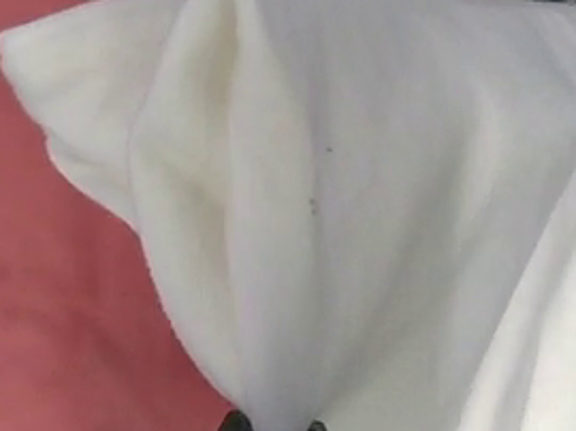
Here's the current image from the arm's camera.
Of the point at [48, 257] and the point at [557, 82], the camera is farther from the point at [48, 257].
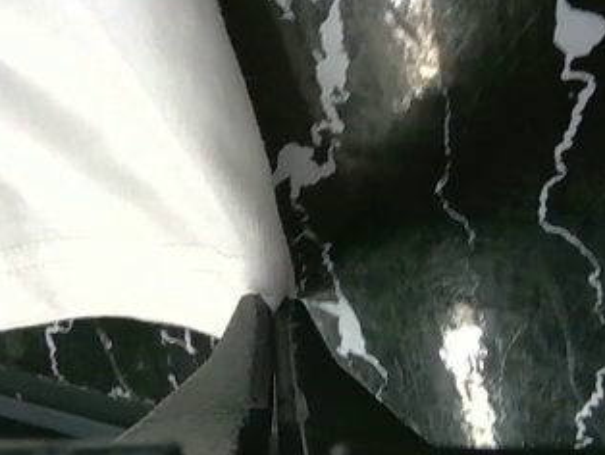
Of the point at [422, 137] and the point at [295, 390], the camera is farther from the point at [422, 137].
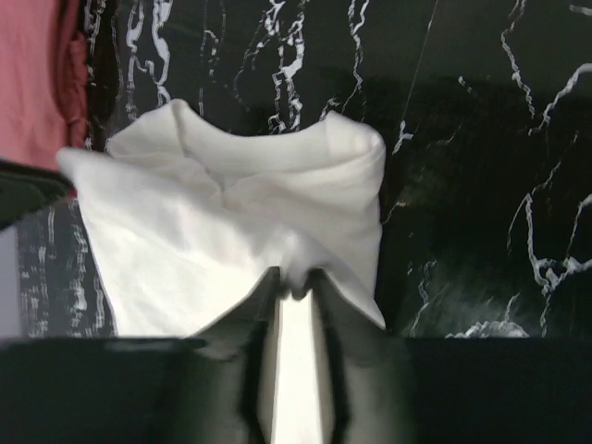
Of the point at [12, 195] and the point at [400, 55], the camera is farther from the point at [12, 195].
